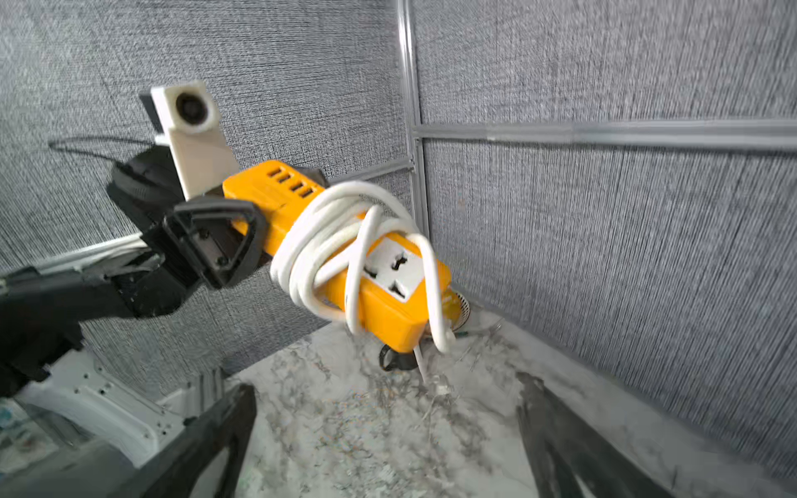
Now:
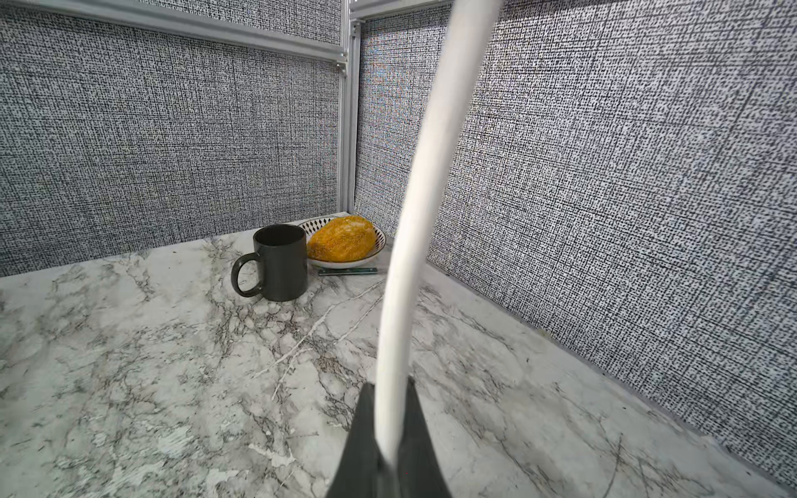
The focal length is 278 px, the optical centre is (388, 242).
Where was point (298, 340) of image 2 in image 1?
[430, 401]
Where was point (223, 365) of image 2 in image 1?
[392, 423]
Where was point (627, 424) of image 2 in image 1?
[684, 457]
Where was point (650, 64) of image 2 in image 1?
[663, 195]
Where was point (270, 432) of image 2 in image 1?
[436, 467]
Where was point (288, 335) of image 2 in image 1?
[422, 397]
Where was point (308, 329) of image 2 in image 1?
[434, 392]
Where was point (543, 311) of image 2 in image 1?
[610, 358]
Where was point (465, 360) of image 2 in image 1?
hidden
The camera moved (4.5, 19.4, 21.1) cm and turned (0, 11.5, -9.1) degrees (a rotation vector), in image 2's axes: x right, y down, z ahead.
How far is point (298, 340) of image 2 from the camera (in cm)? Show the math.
In image 1: (430, 401)
Lens distortion: small, but non-square pixels can throw off triangulation
Depth ≈ 39.7 cm
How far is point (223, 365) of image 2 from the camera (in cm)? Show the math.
In image 1: (392, 423)
Lens distortion: small, but non-square pixels can throw off triangulation
Depth ≈ 35.0 cm
